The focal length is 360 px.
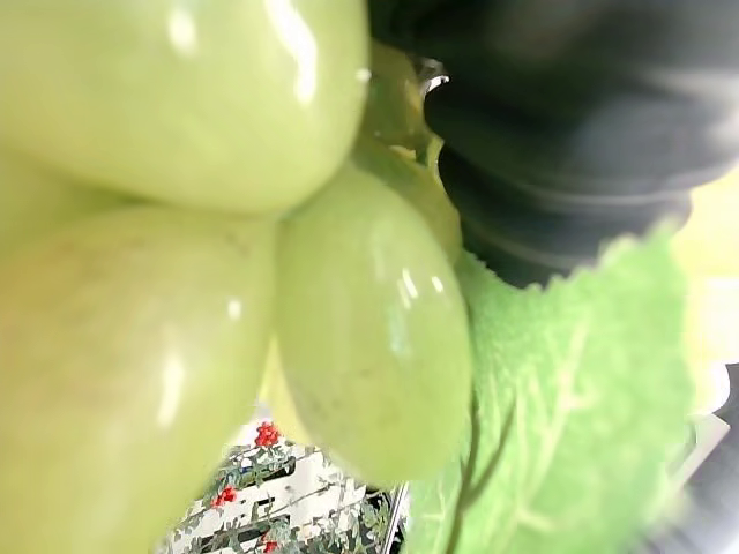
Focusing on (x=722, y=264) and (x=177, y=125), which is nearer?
(x=177, y=125)

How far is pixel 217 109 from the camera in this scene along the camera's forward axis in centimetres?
4.6

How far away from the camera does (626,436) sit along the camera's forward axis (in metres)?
0.06

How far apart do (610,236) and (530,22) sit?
0.04 meters

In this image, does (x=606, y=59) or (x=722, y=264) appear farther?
(x=722, y=264)

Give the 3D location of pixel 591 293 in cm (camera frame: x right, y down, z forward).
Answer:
(4.0, -0.1, 6.8)

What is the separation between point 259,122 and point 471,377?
0.188 feet

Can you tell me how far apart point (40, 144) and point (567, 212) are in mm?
77

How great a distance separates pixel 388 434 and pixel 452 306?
0.03m

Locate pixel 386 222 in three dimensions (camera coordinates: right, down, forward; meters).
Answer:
(0.001, -0.013, 0.061)

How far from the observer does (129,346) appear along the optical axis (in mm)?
48

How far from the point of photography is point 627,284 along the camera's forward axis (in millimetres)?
66

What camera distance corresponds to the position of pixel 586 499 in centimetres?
6.4

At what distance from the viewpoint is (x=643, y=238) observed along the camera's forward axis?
0.06 metres

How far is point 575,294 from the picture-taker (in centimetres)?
6.9

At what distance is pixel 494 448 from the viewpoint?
70 mm

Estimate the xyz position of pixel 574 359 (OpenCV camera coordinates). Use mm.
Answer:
(37, 12, 69)

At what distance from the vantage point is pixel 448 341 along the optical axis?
6.6 centimetres

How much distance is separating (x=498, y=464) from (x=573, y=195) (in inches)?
1.99

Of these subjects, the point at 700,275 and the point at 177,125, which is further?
the point at 700,275

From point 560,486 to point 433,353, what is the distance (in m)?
0.03
